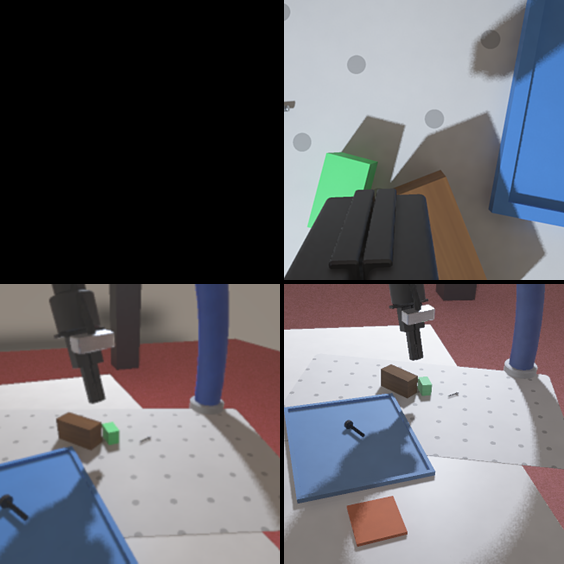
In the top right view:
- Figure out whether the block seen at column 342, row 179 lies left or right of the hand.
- left
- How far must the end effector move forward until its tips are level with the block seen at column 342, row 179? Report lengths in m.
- 0.066 m
